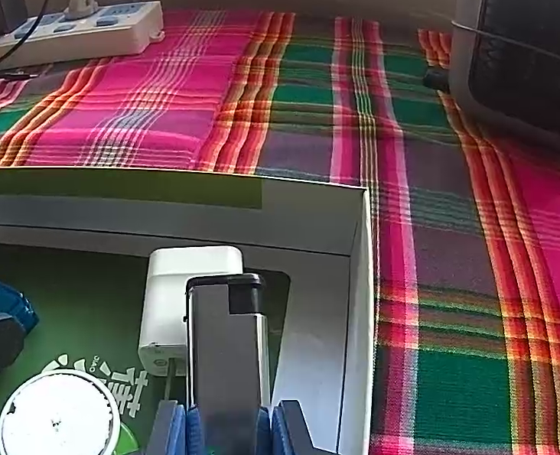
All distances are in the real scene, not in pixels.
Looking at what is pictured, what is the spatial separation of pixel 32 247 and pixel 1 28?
0.30 metres

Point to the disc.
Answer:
(58, 427)

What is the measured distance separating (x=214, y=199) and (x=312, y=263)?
0.04 meters

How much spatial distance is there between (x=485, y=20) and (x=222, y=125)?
170mm

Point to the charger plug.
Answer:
(176, 297)

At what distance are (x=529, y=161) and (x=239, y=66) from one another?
0.21 metres

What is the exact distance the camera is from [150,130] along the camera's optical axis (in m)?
0.26

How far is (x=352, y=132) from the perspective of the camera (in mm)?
264

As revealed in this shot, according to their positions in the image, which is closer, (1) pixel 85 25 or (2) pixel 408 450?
(2) pixel 408 450

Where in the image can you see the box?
(360, 320)

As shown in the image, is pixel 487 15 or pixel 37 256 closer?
pixel 37 256

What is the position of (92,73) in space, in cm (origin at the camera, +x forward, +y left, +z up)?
(32.6, 13.8, 12.2)

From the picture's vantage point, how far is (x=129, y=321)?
163 millimetres

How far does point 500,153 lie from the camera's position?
25.9 cm

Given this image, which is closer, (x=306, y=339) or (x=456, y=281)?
(x=306, y=339)

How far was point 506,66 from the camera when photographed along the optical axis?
0.25 metres

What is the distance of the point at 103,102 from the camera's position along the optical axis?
291mm

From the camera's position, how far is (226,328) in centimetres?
12.7

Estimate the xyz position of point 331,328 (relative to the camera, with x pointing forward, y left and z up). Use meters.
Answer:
(0.163, -0.019, -0.035)

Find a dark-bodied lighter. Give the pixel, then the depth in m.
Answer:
[226,397], 0.117 m

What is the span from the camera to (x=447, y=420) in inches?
5.55
